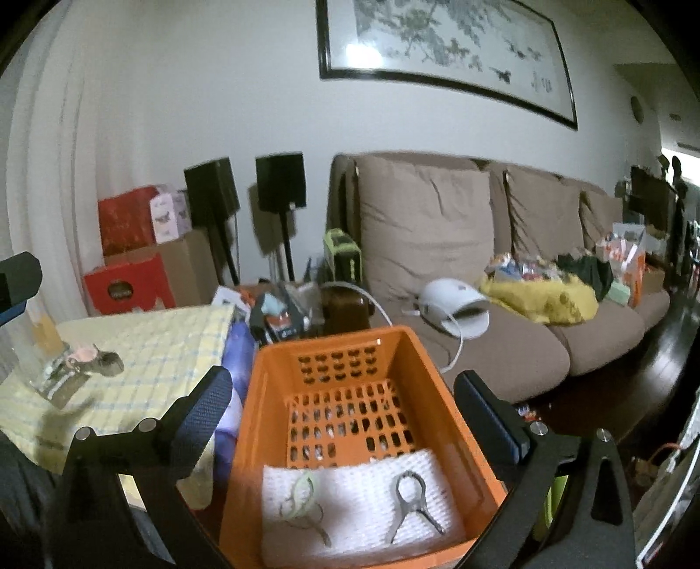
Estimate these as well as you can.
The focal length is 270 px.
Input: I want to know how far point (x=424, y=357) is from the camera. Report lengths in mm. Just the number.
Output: 340
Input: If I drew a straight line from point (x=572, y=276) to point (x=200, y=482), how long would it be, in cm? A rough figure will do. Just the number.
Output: 119
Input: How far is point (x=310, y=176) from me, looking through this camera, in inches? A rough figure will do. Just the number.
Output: 43
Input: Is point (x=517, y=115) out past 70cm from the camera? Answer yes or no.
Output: yes
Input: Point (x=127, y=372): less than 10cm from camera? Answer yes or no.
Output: no
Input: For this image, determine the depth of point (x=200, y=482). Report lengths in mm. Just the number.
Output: 168
